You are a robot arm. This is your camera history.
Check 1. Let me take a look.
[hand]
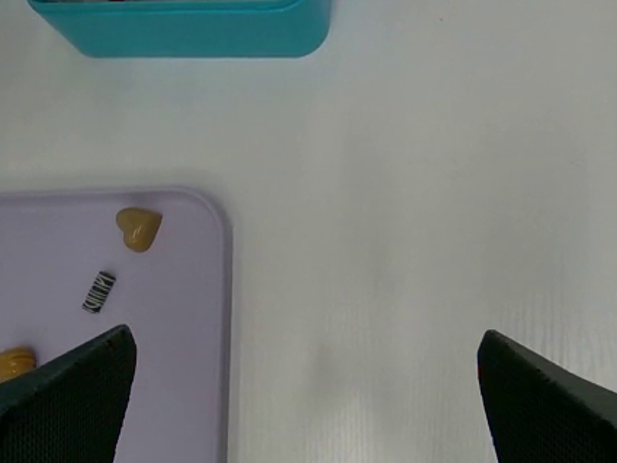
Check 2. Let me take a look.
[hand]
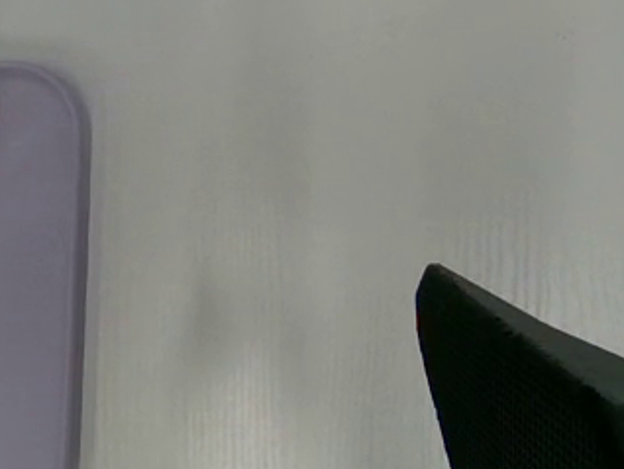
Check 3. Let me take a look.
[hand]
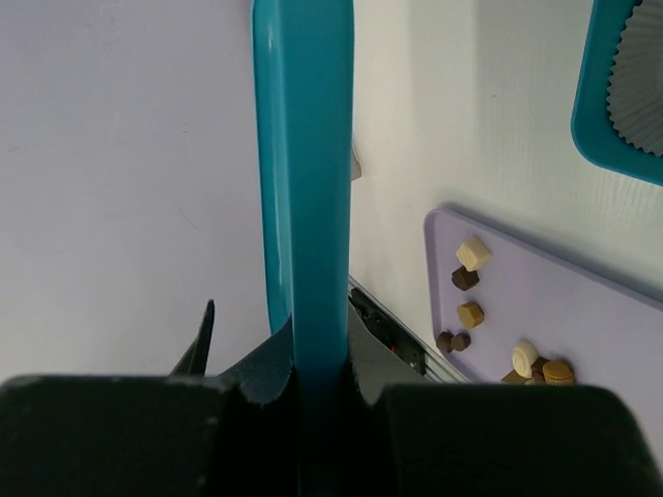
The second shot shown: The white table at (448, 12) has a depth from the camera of 34.1 centimeters.
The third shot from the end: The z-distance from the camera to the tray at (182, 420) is 33.8 centimeters.
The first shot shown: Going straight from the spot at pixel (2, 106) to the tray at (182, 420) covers 25.6 centimeters.
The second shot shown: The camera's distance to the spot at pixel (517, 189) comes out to 33.6 centimeters.
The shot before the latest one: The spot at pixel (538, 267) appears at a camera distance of 33.4 centimeters.
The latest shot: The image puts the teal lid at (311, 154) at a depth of 6.8 centimeters.
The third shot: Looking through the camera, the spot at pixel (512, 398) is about 3.3 centimeters away.
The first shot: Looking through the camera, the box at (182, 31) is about 35.7 centimeters away.
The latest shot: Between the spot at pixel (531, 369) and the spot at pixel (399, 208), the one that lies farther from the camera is the spot at pixel (399, 208).
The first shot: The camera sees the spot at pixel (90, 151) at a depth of 38.8 centimeters.
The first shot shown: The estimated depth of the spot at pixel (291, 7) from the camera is 32.5 centimeters.
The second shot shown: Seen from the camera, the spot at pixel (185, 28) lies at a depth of 34.3 centimeters.
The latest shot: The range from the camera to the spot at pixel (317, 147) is 6.8 centimeters.
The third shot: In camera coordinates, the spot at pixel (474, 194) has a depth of 36.3 centimeters.
